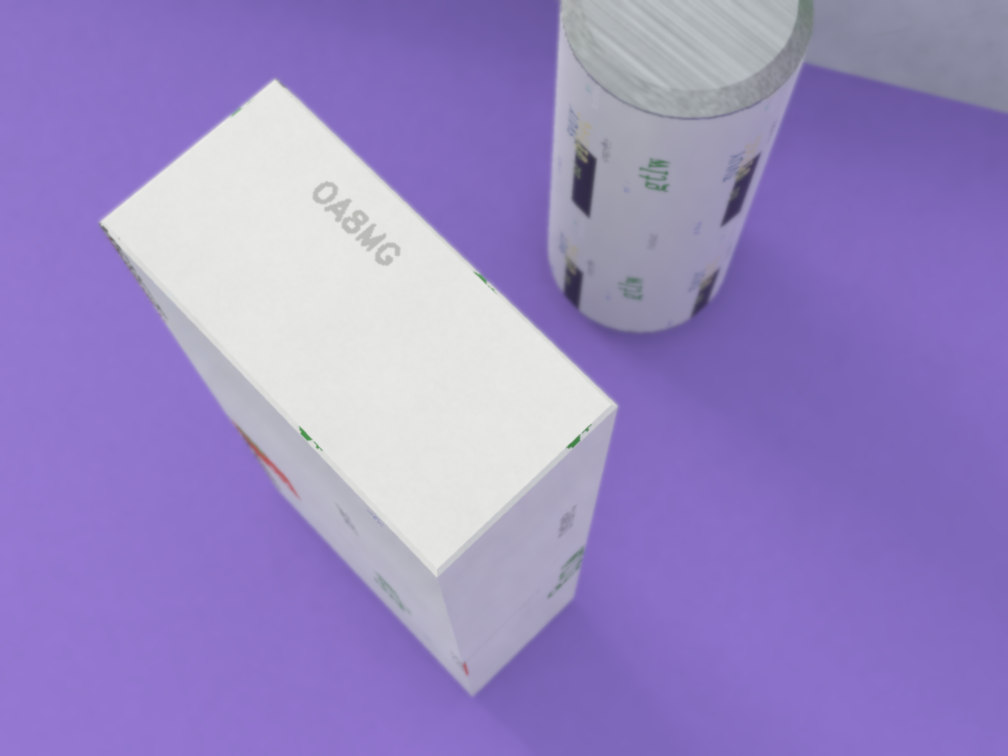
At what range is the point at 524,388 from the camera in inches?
8.46

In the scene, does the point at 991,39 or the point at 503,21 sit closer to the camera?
the point at 991,39

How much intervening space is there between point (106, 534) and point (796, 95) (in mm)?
245

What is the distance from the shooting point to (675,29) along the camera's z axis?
28.5cm

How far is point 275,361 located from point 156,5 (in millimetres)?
267

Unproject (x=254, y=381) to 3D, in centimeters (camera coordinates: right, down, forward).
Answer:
(-3.9, 0.1, 21.6)

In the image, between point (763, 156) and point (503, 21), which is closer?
point (763, 156)

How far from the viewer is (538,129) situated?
429mm

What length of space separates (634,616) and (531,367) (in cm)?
18.1

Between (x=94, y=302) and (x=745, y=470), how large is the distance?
0.197 metres

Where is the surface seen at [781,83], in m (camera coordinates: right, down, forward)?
(0.057, -0.061, 0.286)

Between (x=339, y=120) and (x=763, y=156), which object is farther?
(x=339, y=120)

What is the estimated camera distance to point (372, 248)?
0.730 feet

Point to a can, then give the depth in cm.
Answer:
[662,147], 29.6 cm

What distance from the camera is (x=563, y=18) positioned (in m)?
0.291

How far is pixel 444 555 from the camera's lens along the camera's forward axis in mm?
207

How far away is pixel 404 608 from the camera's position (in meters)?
0.329

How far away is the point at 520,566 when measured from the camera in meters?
0.262
